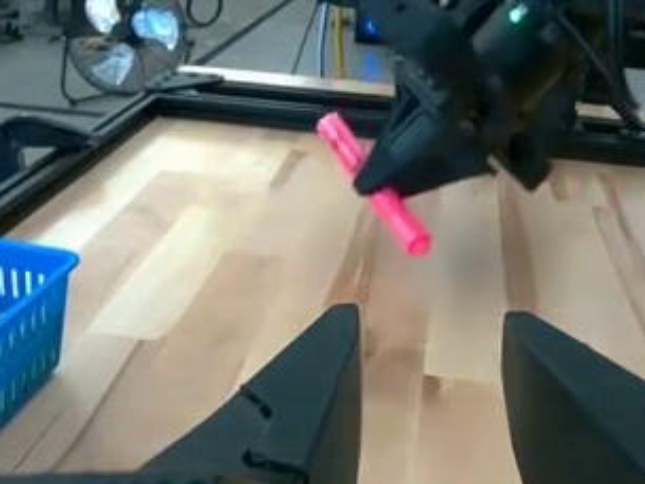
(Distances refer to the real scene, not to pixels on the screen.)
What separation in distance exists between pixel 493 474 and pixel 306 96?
469 millimetres

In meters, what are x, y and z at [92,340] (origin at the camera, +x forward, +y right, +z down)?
(0.357, -0.115, 0.049)

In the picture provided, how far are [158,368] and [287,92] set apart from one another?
1.326 ft

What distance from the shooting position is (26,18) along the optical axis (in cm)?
406.1

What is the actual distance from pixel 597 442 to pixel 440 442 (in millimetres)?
240

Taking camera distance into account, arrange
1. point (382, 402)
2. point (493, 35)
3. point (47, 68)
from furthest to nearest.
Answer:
point (47, 68) → point (493, 35) → point (382, 402)

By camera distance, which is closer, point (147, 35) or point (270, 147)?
point (270, 147)

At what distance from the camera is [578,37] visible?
13.40 inches

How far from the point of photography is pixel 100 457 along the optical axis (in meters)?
0.290

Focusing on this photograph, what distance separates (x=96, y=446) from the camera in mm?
296

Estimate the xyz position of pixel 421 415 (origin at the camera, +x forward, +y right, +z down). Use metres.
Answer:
(0.313, 0.046, 0.079)

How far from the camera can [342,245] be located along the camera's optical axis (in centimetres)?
45.0

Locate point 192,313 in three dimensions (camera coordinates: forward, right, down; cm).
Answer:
(38.0, -7.0, 3.8)

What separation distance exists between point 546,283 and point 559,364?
34.7cm

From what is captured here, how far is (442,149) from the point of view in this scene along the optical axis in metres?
0.381

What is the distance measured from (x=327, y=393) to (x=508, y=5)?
1.082 ft

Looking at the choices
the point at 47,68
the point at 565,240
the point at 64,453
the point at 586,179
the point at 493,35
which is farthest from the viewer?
the point at 47,68

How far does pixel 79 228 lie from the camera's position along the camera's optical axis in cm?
46.1

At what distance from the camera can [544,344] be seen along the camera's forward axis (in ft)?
0.291

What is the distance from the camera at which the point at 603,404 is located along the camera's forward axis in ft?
0.235

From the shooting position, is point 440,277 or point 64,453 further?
point 440,277

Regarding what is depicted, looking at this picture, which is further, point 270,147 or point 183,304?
point 270,147

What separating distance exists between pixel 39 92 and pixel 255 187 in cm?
295.5
